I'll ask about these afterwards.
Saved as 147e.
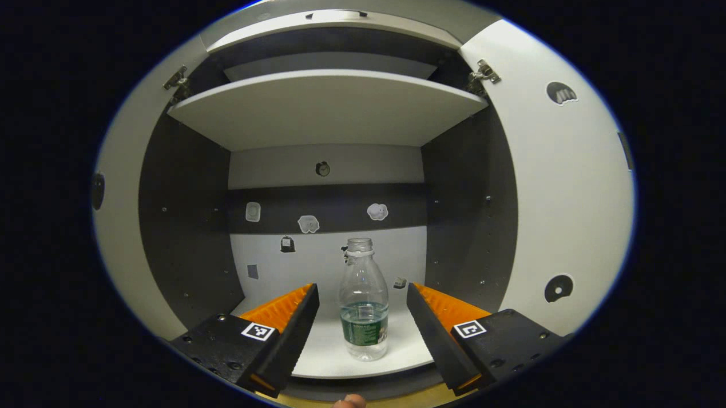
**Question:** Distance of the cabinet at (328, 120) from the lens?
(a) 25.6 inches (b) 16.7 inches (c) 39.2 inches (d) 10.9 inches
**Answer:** d

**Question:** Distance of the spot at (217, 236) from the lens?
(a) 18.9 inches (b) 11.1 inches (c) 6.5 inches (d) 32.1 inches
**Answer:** b

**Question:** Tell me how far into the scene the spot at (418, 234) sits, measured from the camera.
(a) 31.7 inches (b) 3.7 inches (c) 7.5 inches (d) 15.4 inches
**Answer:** d

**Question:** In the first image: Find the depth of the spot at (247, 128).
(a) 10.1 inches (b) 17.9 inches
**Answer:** a

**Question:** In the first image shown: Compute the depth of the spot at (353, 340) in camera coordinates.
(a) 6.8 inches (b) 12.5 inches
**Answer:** a

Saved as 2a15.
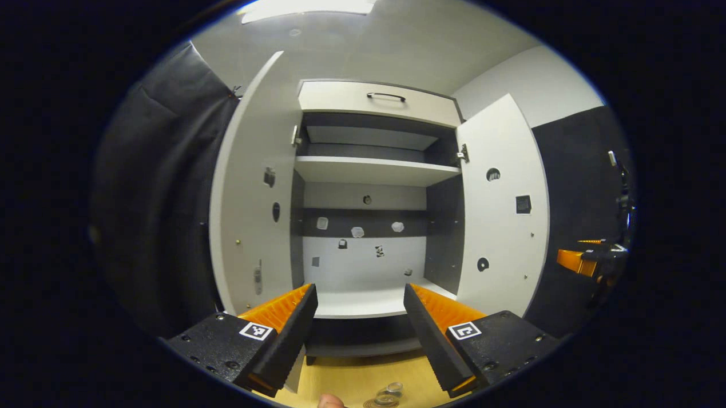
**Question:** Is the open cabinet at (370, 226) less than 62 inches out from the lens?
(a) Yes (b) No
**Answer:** a

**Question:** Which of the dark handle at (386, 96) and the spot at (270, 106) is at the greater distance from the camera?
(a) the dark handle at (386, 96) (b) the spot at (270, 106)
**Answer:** a

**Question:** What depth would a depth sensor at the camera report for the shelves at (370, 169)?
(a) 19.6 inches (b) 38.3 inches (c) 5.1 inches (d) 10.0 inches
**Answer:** a

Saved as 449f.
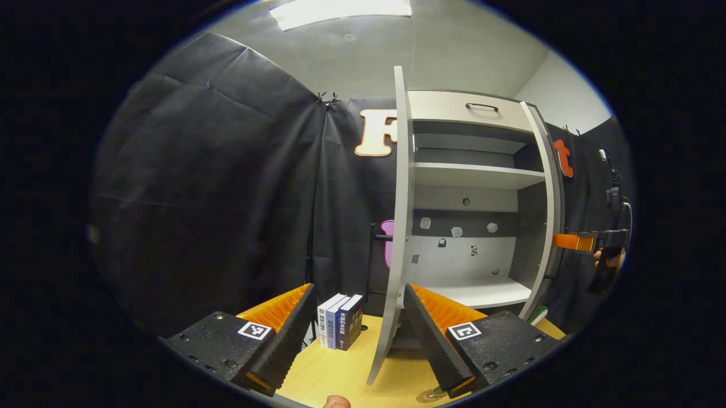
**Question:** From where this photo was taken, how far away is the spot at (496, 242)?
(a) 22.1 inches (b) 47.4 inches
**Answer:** a

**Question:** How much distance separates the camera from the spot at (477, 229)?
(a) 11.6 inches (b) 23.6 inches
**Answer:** b

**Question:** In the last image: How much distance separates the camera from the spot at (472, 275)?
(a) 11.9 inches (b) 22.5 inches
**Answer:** b

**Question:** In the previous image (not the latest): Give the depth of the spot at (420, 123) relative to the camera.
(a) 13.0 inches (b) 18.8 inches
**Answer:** b

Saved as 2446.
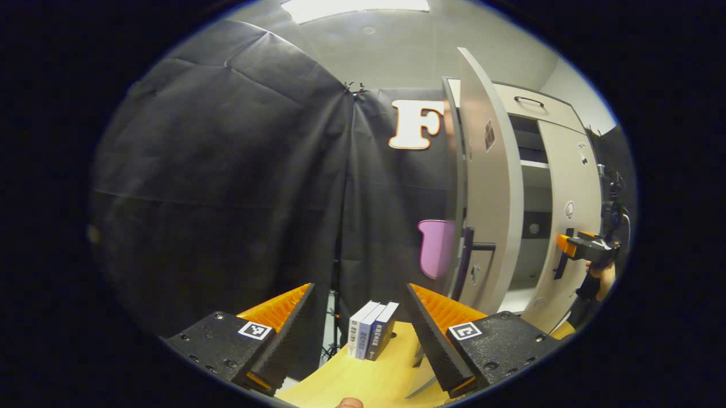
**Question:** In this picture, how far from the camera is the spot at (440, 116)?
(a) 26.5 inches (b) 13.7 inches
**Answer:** a

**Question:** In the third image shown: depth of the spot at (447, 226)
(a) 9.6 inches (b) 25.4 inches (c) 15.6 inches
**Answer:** b

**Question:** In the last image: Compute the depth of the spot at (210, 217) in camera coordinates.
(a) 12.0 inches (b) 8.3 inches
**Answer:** a

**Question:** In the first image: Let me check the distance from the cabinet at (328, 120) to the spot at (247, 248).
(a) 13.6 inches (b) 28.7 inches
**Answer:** a

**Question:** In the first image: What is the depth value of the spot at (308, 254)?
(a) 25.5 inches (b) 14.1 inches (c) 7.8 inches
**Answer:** b

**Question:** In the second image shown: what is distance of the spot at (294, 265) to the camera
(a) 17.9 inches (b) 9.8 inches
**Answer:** a

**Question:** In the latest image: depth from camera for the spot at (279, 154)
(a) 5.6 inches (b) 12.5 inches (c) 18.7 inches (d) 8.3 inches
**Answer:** c

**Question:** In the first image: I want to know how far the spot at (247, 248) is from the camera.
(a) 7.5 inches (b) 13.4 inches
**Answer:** b

